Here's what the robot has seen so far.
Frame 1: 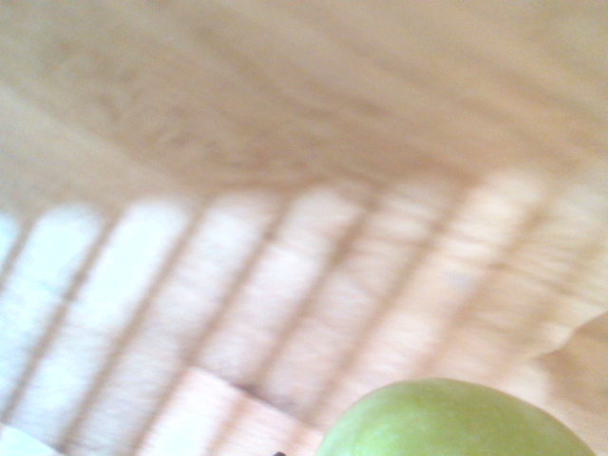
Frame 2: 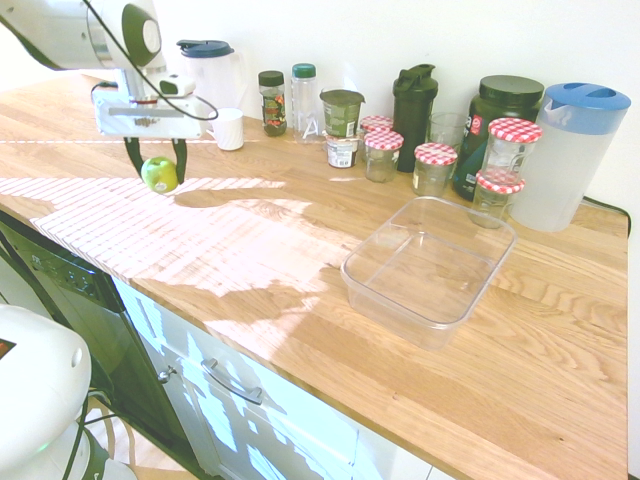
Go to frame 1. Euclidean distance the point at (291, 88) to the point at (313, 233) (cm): 3.7
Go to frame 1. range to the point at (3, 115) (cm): 14.8
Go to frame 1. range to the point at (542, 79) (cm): 14.4
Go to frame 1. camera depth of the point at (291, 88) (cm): 14.6
